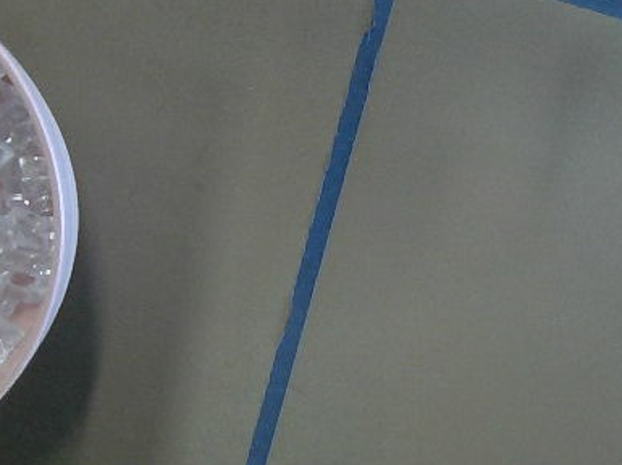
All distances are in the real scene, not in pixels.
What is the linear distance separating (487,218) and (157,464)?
0.209m

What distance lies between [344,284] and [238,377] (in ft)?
0.234

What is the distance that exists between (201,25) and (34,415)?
8.31 inches

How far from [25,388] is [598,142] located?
311mm

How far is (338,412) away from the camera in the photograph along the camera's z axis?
381 millimetres

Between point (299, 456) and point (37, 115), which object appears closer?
point (37, 115)

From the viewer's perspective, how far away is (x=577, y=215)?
36.6cm

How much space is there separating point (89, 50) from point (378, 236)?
165 mm

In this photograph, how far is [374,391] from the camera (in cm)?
37.9

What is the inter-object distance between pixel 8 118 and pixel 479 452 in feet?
0.892

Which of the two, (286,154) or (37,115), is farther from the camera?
(286,154)

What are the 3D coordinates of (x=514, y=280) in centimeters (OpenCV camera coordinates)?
(10.3, 2.4, 37.0)

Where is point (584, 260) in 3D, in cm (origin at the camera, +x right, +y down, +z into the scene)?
(13.8, 1.4, 36.8)

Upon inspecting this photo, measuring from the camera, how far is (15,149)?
0.324 m

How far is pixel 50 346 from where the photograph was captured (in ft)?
1.258

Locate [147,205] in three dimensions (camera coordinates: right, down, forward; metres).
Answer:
(-0.079, -0.013, 0.374)

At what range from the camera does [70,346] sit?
38.3cm

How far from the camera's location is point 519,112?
362 millimetres

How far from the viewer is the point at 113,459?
15.25 inches

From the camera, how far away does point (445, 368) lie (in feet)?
1.234

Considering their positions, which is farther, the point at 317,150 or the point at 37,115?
the point at 317,150
